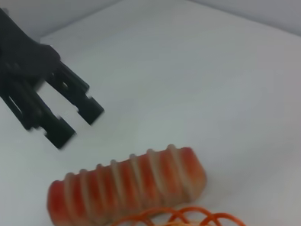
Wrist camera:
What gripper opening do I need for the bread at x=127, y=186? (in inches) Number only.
2.3
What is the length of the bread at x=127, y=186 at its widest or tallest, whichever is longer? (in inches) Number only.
6.5
